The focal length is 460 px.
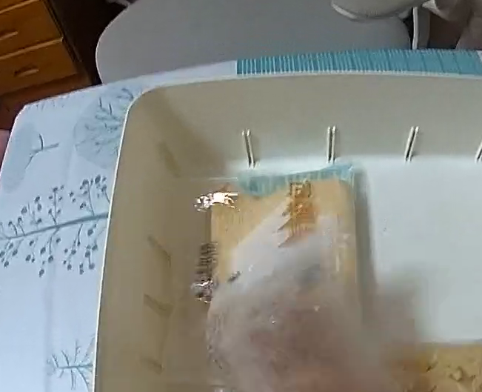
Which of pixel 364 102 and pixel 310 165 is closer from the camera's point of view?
pixel 364 102

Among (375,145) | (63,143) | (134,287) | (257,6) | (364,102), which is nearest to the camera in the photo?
(134,287)

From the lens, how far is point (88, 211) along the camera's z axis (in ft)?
1.116

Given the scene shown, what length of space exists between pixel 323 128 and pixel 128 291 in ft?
0.533

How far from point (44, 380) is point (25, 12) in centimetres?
106.3

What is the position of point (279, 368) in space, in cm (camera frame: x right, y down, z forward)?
(1.7, 7.8, 19.7)

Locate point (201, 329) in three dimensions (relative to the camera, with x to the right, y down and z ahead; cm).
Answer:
(-2.5, 8.2, 27.4)

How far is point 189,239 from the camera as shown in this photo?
0.303 metres

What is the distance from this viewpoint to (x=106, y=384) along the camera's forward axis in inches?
7.54

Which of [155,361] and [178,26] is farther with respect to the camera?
[178,26]

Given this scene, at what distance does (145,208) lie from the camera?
0.269 metres

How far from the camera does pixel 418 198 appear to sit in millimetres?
303

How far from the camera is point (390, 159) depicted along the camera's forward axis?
31.9 centimetres

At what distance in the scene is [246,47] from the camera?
26.49 inches

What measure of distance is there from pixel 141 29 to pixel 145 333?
626 mm

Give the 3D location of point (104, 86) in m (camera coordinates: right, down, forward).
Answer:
(-0.128, -0.106, 0.408)

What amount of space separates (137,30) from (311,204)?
0.586 meters

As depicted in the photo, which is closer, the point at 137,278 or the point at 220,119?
the point at 137,278

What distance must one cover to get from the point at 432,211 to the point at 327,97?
109mm

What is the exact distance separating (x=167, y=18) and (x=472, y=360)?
0.702 m

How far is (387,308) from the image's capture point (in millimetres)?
269

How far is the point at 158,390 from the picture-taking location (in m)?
0.239

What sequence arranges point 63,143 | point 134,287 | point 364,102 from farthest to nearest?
1. point 63,143
2. point 364,102
3. point 134,287
